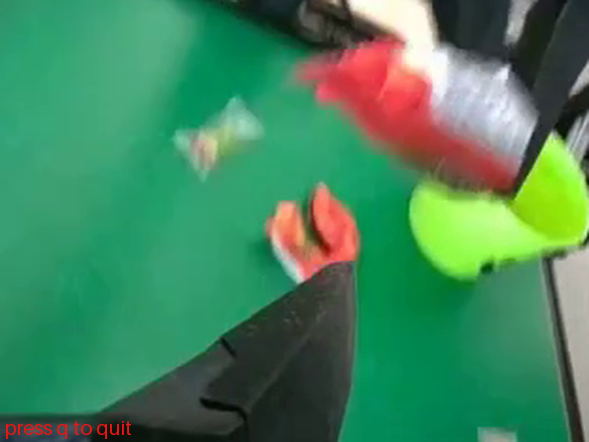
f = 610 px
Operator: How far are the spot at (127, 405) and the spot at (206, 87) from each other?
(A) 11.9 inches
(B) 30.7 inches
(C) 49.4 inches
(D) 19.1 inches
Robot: (D)
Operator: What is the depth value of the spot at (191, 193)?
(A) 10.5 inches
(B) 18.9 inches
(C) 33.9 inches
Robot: (B)
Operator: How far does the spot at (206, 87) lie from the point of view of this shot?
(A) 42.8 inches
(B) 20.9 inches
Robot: (B)
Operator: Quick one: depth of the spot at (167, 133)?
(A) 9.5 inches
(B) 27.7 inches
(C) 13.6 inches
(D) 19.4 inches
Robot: (D)
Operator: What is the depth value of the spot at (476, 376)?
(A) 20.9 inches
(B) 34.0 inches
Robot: (A)
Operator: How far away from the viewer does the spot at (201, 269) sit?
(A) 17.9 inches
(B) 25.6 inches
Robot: (A)
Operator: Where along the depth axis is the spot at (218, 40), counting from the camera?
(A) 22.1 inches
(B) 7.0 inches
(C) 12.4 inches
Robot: (A)
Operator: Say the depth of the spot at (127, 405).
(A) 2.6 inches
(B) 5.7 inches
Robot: (A)
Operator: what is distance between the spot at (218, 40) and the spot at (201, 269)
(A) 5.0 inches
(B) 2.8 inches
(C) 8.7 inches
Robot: (C)
